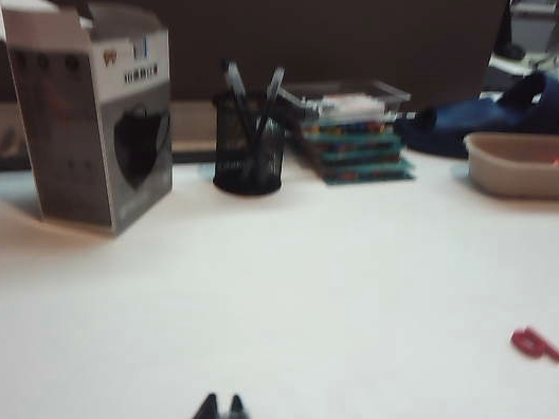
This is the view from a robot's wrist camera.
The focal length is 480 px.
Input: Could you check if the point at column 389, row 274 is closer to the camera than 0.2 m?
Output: no
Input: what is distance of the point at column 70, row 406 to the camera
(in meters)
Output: Depth: 0.28 m.
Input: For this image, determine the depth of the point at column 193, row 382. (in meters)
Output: I'd estimate 0.31 m.
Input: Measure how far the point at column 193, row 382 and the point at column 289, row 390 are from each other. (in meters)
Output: Just about 0.06 m.
